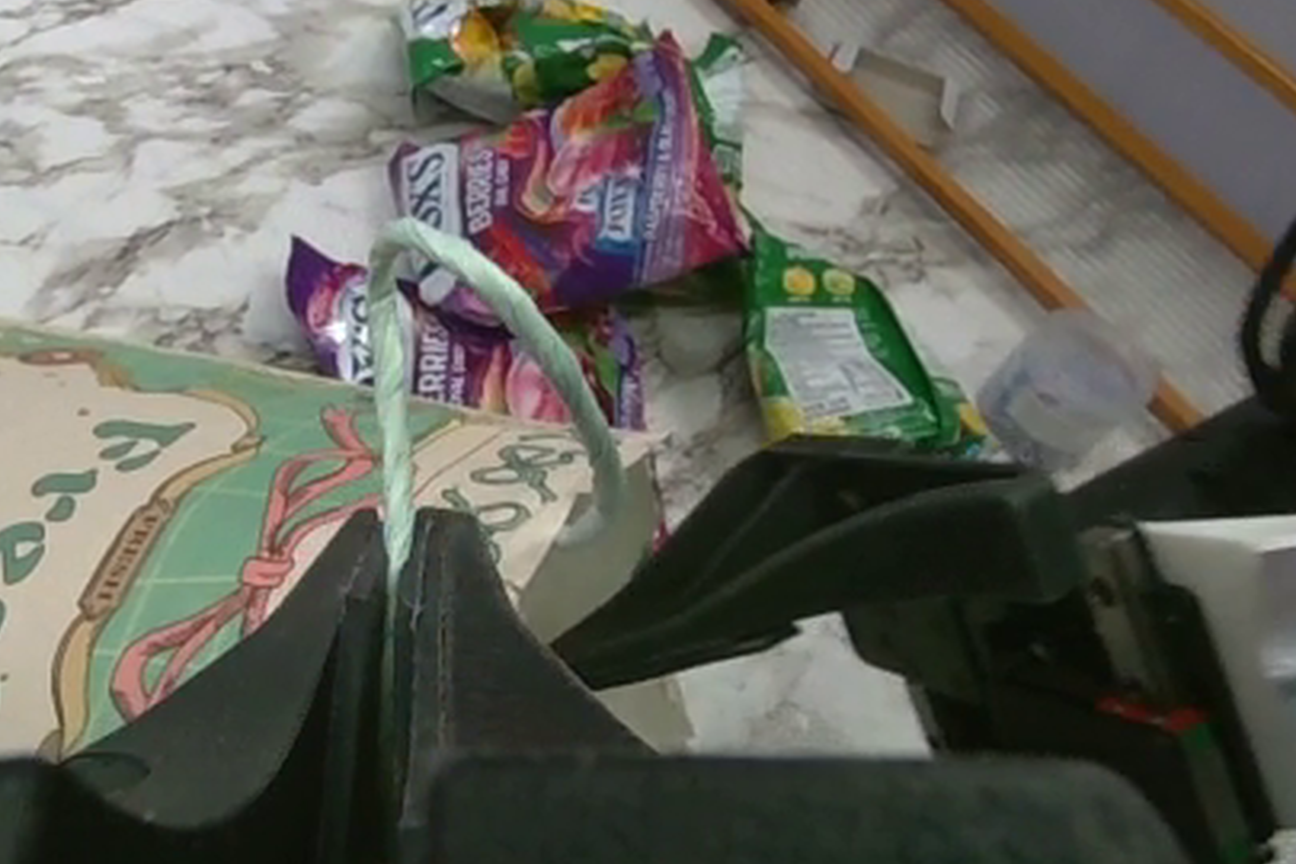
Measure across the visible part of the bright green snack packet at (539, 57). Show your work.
Actual span ≈ 10.4 cm
Edges: (409, 62), (632, 55)
Apparent span = √((632 - 409)² + (62 - 55)²) = 223 px
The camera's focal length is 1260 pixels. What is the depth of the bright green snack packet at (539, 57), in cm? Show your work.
Depth = focal length × actual span / apparent span = 1260 × 10.4 / 223 = 58.8 cm
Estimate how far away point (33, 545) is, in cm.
22.8
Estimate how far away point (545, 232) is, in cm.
50.0
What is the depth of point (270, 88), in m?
0.629
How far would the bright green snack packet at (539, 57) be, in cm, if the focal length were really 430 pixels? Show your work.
Depth = focal length × actual span / apparent span = 430 × 10.4 / 223 = 20.1 cm
